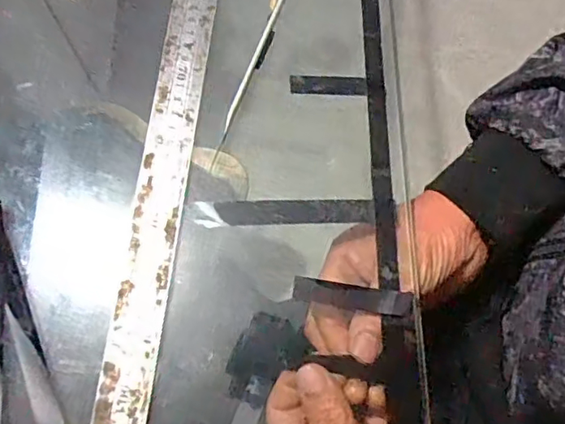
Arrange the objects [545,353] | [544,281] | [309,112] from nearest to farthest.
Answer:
[545,353]
[544,281]
[309,112]

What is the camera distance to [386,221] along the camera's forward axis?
1.152 ft

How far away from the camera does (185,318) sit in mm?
321

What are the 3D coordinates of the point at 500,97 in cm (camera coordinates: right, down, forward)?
(15.0, -7.9, 38.6)

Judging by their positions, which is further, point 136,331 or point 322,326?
point 322,326

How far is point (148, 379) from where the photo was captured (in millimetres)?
307

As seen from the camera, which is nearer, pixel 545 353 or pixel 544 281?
pixel 545 353

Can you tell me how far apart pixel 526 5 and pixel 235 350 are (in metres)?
1.297

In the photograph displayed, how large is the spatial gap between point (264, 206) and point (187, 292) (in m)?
0.070

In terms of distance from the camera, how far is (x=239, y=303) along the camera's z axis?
1.082 feet

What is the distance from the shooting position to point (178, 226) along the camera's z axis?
0.332m

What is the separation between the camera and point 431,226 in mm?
357

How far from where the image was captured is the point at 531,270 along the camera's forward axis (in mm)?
368

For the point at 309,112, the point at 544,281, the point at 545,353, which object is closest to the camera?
the point at 545,353

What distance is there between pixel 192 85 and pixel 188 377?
181mm

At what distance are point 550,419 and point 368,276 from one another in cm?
12.8

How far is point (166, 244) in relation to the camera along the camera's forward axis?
12.91 inches

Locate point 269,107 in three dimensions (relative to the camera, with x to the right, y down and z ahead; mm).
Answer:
(-26, -215, 1155)

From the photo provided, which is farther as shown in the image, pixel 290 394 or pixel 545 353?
pixel 290 394

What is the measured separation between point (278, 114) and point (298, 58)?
13.2cm

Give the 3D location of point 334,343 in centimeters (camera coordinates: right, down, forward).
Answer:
(3.2, 8.1, 34.3)

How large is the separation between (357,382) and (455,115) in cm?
92.7

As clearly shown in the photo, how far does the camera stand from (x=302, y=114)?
1.160 m
